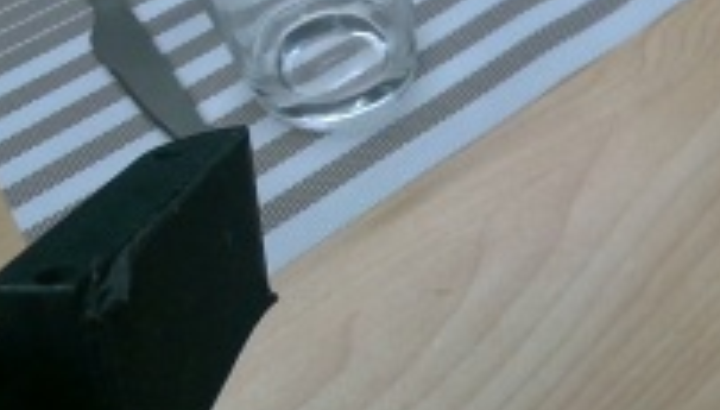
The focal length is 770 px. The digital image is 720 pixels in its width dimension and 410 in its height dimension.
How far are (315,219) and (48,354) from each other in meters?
0.199

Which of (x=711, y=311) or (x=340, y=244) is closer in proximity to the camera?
(x=711, y=311)

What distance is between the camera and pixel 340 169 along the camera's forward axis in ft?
0.921

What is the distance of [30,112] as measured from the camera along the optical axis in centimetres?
32.5

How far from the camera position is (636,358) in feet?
0.723

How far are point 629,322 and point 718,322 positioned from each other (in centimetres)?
2.7

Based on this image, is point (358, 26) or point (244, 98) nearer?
point (358, 26)

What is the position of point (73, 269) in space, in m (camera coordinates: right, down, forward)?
(-0.024, 0.006, 0.073)

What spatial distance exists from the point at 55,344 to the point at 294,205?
0.204 meters

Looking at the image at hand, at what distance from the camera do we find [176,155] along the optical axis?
0.096 meters

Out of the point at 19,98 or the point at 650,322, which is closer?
the point at 650,322

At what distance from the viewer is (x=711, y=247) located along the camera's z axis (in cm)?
23.3

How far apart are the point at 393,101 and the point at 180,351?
213mm

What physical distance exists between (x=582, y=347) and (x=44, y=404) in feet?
0.589

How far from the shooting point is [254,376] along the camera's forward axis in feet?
0.804

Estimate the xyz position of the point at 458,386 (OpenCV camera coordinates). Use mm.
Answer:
(29, 54, 228)

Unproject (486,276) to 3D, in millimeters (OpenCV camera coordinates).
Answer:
(41, 23, 246)

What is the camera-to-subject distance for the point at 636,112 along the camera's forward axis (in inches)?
10.56

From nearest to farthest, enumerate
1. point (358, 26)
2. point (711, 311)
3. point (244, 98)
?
1. point (711, 311)
2. point (358, 26)
3. point (244, 98)

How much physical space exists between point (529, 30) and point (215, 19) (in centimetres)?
11.9

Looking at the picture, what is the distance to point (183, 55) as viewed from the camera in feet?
1.071

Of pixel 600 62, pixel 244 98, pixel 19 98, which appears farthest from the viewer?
pixel 19 98

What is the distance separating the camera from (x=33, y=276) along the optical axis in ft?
0.240
